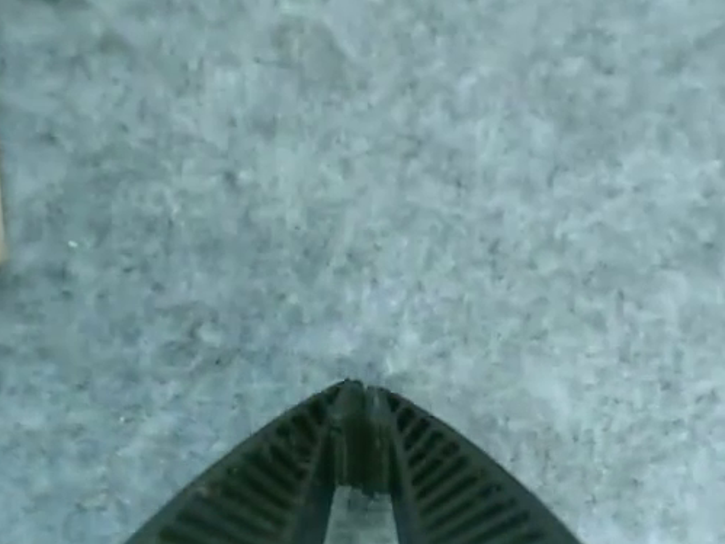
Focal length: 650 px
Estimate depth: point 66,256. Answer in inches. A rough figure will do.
5
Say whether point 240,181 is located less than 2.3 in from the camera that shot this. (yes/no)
no
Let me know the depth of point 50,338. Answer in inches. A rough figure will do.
5
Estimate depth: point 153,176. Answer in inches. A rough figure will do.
5
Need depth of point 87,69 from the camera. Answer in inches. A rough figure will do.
5
